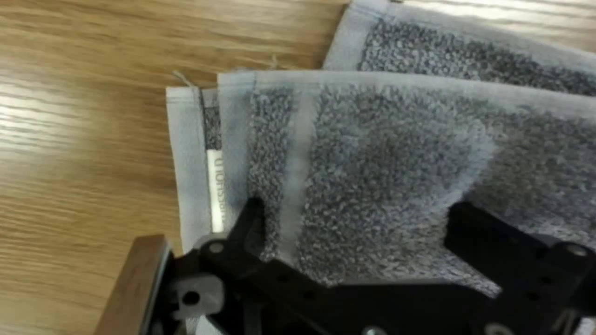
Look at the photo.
Q1. Which is nearer in depth, the white label @ (216, 190) or pixel (185, 316)? Use a full sentence.
A1. The nearer to the camera, of the white label @ (216, 190) and pixel (185, 316), is pixel (185, 316).

Q2. Quick one: depth of pixel (236, 116) (m)? Use a full sentence.
A2. Looking through the camera, pixel (236, 116) is about 0.148 m away.

Q3. which one closer to camera, pixel (189, 267) or pixel (3, 98)? Use a full sentence.
A3. Looking at pixel (189, 267) and pixel (3, 98), what sits nearer the lens is pixel (189, 267).

Q4. Judge whether pixel (146, 171) lies more than 0.26 m away from the camera. True or false?
A4. False.

Q5. Pixel (478, 14) is how far from the camera (m)? Use a full sentence.
A5. The camera sees pixel (478, 14) at a depth of 0.140 m.

Q6. Quick one: depth of pixel (42, 220) (m)? Use a full sentence.
A6. In camera coordinates, pixel (42, 220) has a depth of 0.180 m.

